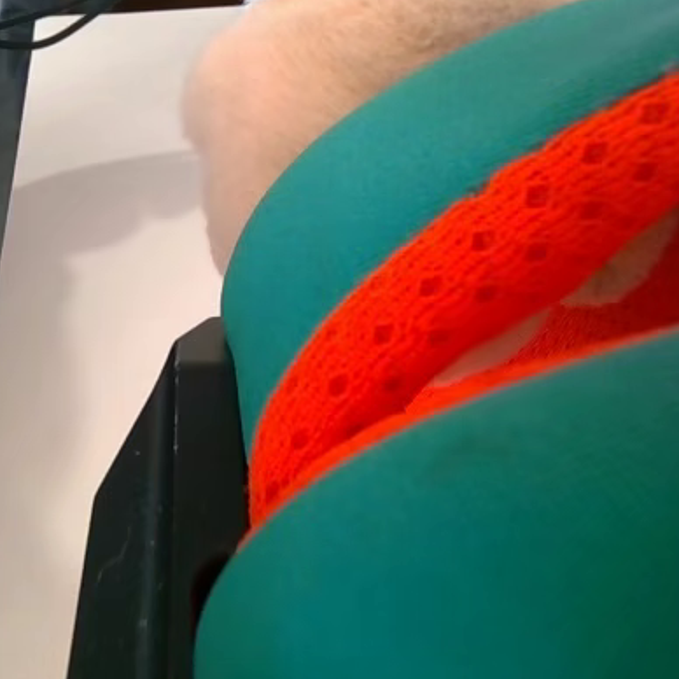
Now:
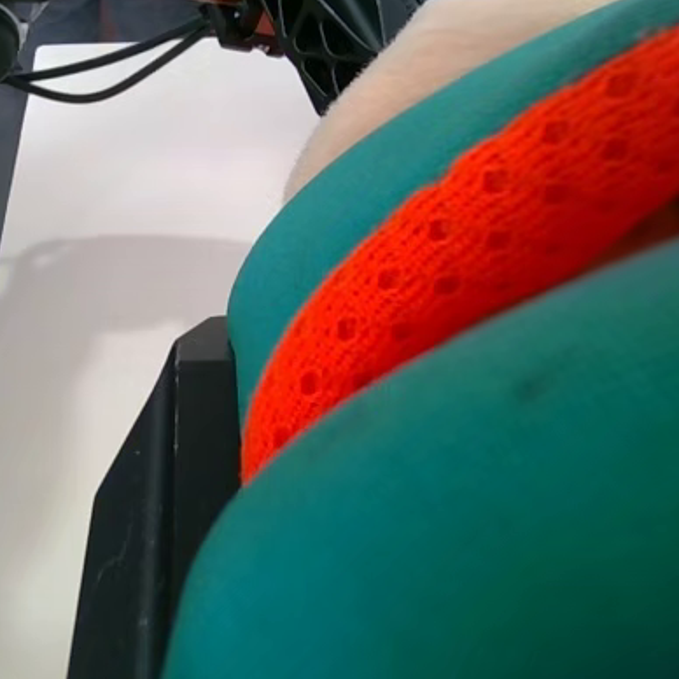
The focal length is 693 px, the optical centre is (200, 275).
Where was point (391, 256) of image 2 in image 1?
moved
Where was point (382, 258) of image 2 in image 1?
moved
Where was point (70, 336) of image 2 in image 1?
[84, 296]
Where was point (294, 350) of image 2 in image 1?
moved
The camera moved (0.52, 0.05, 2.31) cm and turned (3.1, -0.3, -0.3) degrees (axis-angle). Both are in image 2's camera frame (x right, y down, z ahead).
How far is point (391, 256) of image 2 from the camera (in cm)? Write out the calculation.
In image 1: it moved, so can't triangulate
Depth ≈ 5.9 cm
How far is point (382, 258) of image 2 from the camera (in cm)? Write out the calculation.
In image 1: it moved, so can't triangulate
Depth ≈ 5.9 cm
